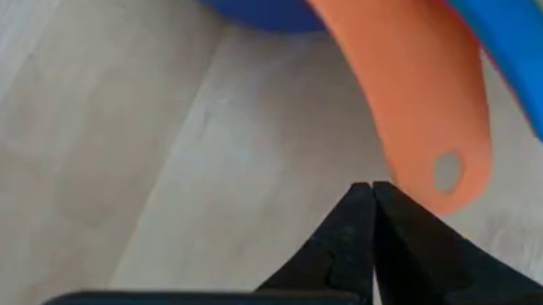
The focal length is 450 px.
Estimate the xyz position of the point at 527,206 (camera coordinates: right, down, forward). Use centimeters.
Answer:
(9.5, 2.1, 15.8)

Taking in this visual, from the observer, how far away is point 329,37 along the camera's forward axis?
5.99 inches

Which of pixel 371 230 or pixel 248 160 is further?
pixel 248 160

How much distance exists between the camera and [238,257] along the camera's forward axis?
0.454ft

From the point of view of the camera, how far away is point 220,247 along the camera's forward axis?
13.8 centimetres

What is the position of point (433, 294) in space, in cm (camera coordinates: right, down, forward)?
(2.2, 1.9, 6.0)

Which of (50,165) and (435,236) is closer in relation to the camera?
(435,236)

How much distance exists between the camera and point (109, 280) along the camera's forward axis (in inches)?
5.19

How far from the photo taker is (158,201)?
0.448ft

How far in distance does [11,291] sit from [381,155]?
0.113m

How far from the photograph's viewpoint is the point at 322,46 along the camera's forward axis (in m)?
0.151

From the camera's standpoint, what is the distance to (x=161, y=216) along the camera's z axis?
13.6 cm

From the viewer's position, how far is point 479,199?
155 mm

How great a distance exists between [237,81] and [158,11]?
0.107 ft

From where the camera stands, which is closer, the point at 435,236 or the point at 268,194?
the point at 435,236

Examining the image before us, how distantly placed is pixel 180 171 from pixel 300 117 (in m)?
0.041

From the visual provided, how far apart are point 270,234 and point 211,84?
5.0 cm

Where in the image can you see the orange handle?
(413,102)
